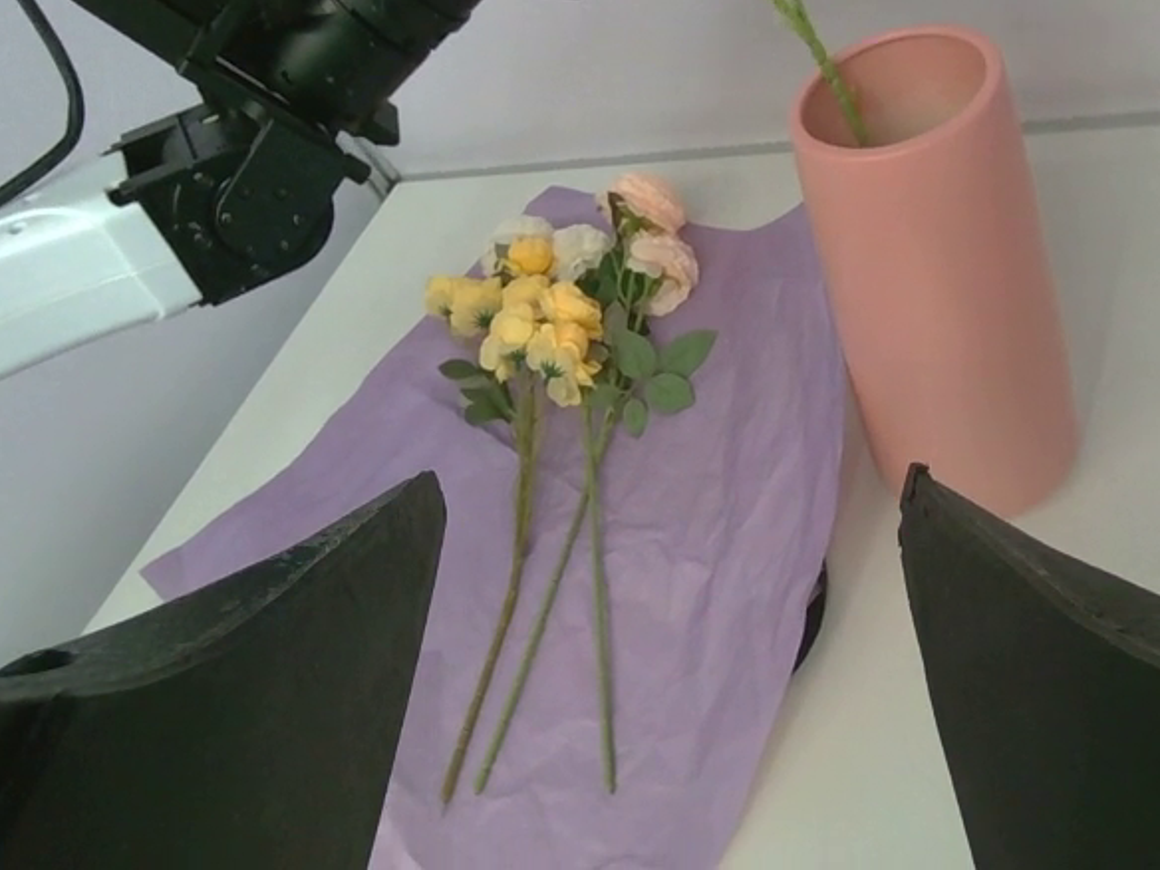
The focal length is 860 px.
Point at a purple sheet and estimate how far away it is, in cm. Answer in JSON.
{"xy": [725, 481], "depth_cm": 57.8}
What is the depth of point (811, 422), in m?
0.51
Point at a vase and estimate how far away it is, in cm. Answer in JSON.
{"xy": [920, 199], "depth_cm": 33.5}
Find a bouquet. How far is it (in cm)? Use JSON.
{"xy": [575, 285], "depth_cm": 72.8}
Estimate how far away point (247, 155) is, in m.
0.33
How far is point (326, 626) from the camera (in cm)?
9.8
